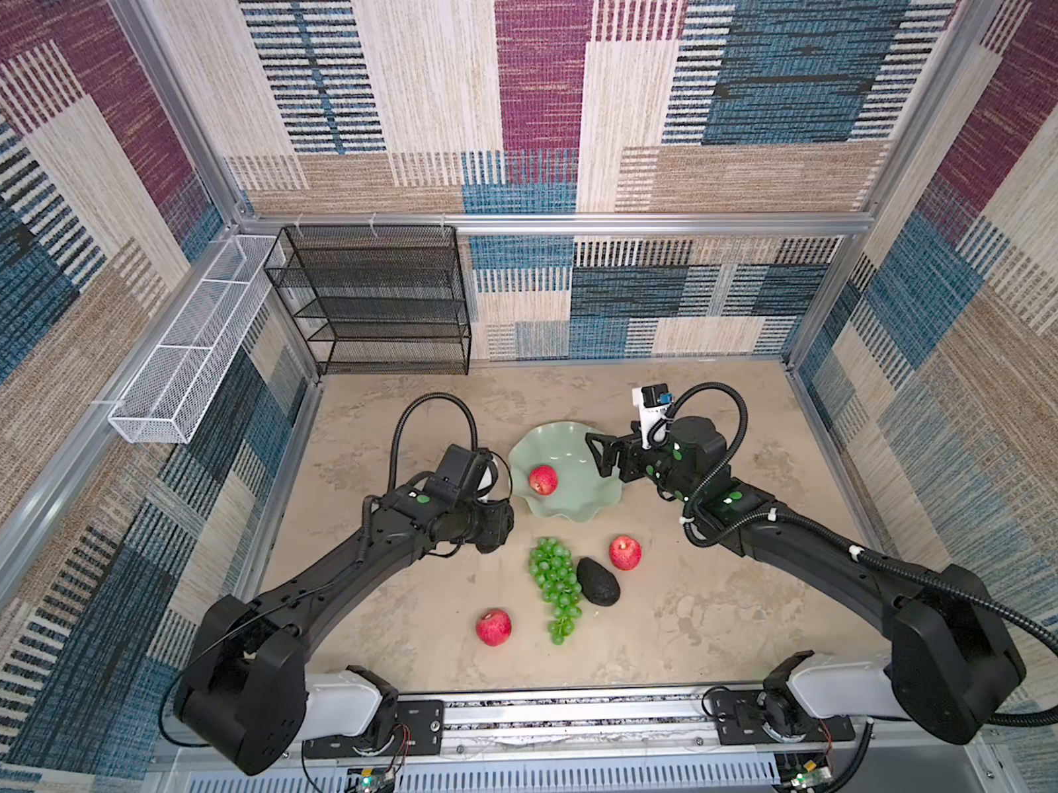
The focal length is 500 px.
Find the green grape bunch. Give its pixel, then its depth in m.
(553, 570), 0.868 m
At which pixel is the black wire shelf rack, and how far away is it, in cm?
(368, 300), 112.9 cm
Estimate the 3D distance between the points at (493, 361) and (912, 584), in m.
0.96
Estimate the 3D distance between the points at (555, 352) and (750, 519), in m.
0.75
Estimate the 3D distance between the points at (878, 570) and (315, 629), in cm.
56.6
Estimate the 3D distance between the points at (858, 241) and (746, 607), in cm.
73.9
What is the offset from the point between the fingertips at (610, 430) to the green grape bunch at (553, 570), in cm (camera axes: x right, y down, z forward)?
-9.2, 24.4, 3.3
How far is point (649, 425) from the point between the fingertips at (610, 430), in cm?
11.4
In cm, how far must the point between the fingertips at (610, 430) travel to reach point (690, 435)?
21.1
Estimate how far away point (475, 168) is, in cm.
89.9
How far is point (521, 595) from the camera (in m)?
0.88
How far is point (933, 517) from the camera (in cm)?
84.3
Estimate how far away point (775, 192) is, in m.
0.95
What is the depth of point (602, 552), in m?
0.91
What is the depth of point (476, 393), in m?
1.19
